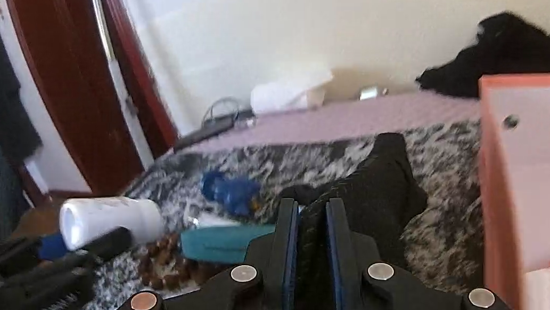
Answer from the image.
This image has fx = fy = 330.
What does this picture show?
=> It shows a black gripper over a patterned fabric surface cluttered with small items, next to a pink box in a room.
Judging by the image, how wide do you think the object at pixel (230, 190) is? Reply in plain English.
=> The object at pixel (230, 190) is approximately 4.8 cm in width.
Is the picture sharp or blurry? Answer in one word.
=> Blurry
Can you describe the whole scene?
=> A black gripper reaches over a black, white and grey patterned surface scattered with items, including a white bottle, a teal object, a small blue object, brown beads and a dark cloth. A pink box stands on the right, and a pink cover lies behind the patterned surface with a white roll and another dark cloth on it. A pale wall and reddish-brown woodwork are in the background.
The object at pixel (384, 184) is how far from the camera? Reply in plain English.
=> Relative to the camera, the object at pixel (384, 184) sits at a depth of 16.3 cm.
